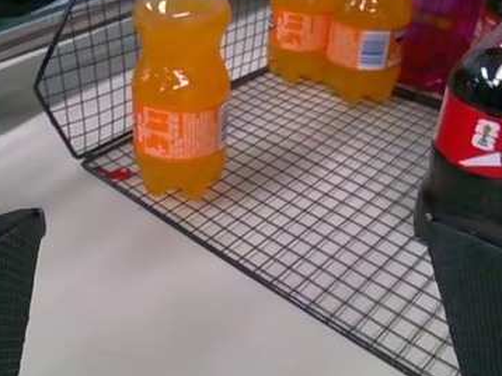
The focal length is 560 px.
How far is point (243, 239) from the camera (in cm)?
34.0
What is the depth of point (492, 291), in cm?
7.8
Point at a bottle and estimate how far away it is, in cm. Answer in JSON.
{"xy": [182, 16], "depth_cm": 30.6}
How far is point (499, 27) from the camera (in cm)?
26.8
